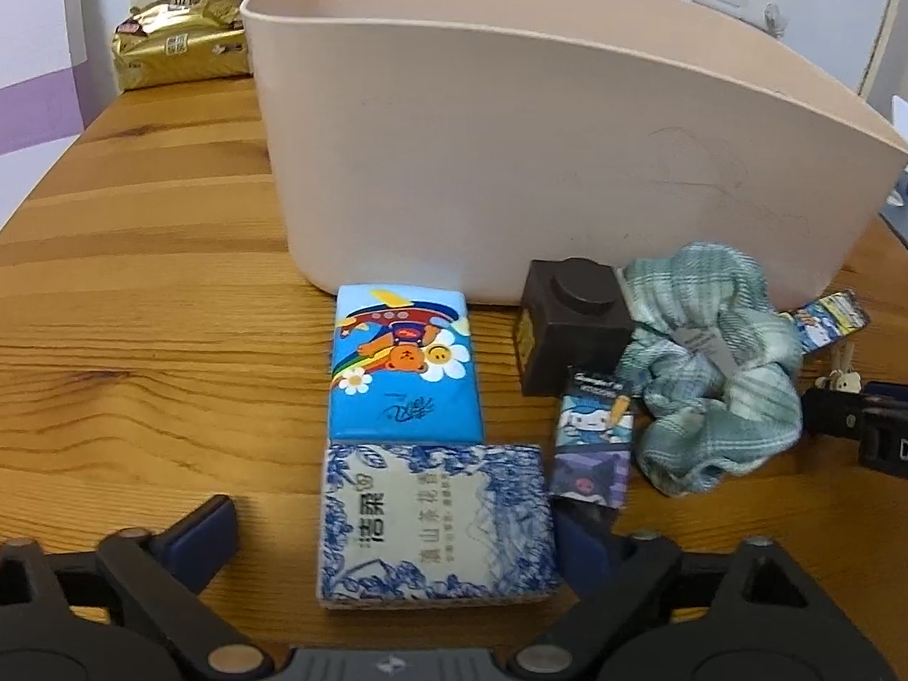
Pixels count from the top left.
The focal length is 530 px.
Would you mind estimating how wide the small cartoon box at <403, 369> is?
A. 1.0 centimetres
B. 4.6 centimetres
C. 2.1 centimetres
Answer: B
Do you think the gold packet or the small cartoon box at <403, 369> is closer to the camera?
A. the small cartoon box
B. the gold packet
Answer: A
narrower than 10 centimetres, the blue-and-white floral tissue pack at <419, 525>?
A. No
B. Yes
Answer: B
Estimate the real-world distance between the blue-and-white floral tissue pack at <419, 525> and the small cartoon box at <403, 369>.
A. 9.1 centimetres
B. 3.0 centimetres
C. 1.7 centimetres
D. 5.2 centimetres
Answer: D
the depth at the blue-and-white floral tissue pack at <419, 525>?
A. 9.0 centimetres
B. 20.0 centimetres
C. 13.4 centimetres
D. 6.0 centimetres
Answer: C
